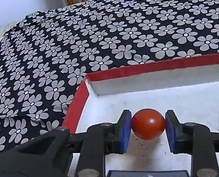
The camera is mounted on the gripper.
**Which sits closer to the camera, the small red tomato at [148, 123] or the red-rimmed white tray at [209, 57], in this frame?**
The small red tomato.

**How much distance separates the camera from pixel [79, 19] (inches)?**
17.3 inches.

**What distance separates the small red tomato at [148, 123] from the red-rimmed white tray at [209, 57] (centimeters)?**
10.2 centimeters.

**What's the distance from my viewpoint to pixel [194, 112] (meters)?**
0.184 meters.

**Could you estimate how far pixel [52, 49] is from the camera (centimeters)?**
38.4 centimeters.

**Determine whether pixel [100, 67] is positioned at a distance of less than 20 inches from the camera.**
Yep.

